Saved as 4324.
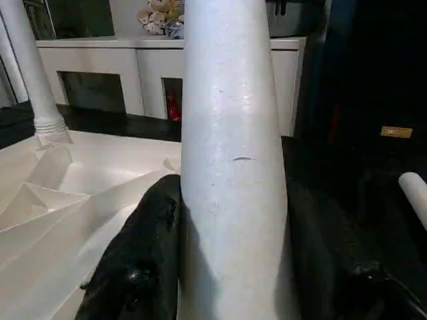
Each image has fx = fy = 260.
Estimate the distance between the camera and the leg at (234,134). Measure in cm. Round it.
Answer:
10 centimetres
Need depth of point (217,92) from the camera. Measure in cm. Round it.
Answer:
10 centimetres
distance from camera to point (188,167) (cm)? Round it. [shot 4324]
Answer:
10 centimetres
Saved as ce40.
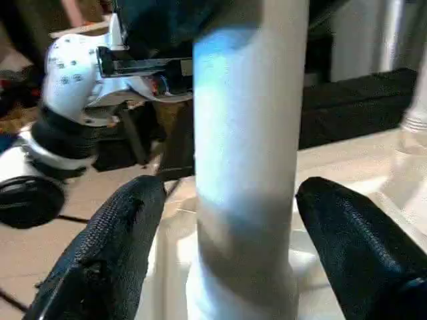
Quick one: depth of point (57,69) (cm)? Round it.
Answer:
21 centimetres
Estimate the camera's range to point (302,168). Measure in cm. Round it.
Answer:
43 centimetres
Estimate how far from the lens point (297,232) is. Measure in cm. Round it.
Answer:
32 centimetres
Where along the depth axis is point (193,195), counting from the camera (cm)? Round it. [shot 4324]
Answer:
10 centimetres
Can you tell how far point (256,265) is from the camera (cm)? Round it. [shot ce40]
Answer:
9 centimetres
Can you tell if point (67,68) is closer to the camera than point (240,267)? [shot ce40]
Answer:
No
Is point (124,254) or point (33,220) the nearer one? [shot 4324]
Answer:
Point (124,254)
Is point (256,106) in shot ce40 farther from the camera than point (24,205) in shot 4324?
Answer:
No
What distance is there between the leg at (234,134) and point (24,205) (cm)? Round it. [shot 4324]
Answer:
35 centimetres
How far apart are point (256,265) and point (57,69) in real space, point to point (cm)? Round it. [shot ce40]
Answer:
21 centimetres
